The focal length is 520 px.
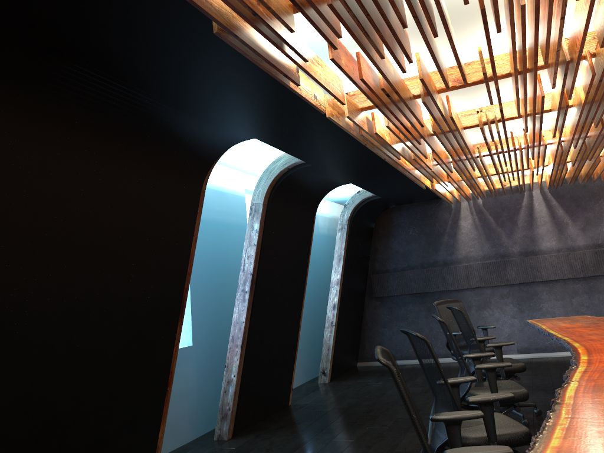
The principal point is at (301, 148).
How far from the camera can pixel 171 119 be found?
13.9 ft

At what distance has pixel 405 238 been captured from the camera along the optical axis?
10528mm

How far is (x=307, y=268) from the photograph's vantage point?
7.72m

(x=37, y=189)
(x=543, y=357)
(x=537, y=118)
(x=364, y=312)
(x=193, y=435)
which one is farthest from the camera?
(x=364, y=312)

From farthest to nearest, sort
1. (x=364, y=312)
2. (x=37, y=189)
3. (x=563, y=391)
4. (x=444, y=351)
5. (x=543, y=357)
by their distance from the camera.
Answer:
(x=364, y=312)
(x=444, y=351)
(x=543, y=357)
(x=37, y=189)
(x=563, y=391)

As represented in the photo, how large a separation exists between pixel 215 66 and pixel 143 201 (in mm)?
1591

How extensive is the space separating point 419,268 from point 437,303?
281 cm

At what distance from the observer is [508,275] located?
9624 mm

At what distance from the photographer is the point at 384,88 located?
3.76 metres

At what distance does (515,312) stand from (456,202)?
2258 mm

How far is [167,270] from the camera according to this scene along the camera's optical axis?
15.6 feet

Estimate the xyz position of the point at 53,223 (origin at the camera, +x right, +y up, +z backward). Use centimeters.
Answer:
(-172, -52, -360)

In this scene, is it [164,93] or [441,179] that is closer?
[164,93]

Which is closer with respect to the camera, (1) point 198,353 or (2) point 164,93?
(2) point 164,93

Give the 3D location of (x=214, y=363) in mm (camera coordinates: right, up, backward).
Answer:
(-1148, -2834, -6827)

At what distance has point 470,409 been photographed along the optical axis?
4629mm

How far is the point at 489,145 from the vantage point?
236 inches

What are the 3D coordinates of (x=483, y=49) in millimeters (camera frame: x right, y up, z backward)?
(1710, 931, -4862)

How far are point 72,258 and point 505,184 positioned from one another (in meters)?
8.38

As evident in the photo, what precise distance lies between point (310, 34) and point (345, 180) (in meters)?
3.56

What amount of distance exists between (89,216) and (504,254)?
26.6 feet

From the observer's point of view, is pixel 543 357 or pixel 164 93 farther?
pixel 543 357

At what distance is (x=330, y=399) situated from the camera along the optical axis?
7587mm
